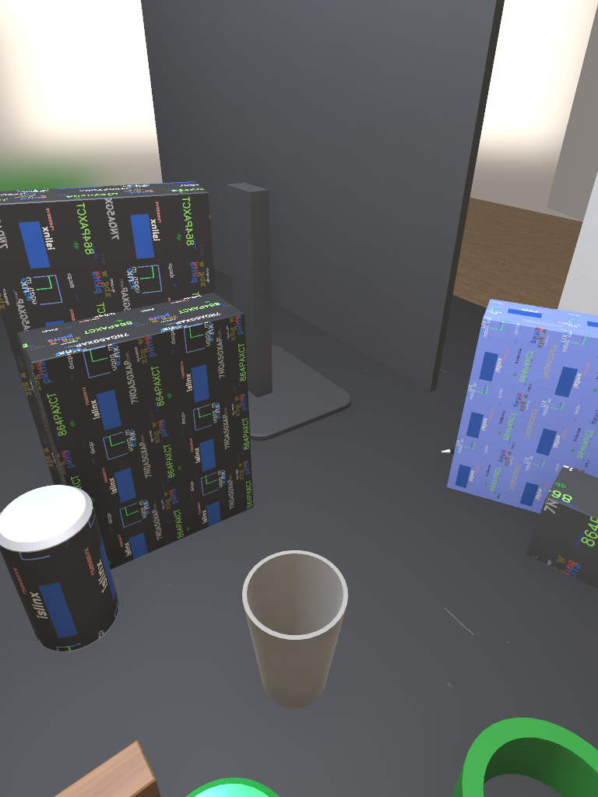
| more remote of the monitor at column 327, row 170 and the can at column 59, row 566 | the monitor |
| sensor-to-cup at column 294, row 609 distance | 15.6 in |
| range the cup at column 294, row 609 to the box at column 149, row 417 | 7.5 in |
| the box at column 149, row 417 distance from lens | 16.9 in |
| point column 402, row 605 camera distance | 17.8 in |
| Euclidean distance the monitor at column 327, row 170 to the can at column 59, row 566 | 16.3 in |
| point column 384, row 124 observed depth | 16.8 in |
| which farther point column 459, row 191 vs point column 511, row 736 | point column 459, row 191 |
